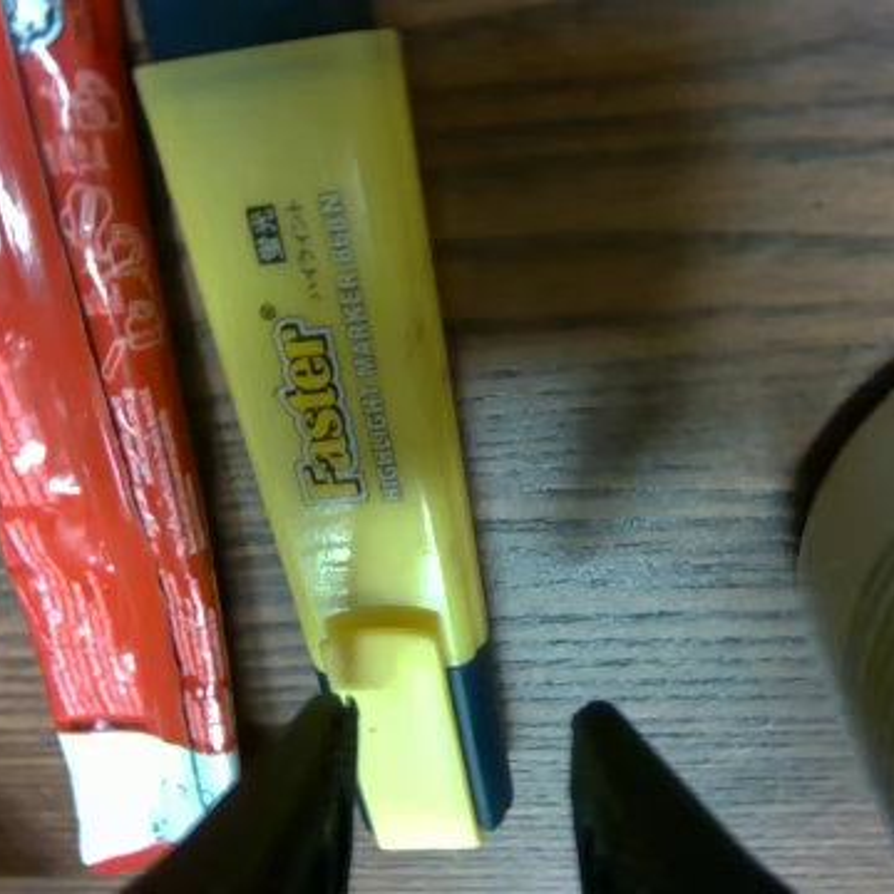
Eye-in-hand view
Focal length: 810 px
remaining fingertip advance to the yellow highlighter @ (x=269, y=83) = 10 millimeters
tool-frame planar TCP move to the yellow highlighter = left 19 millimeters, up 71 millimeters
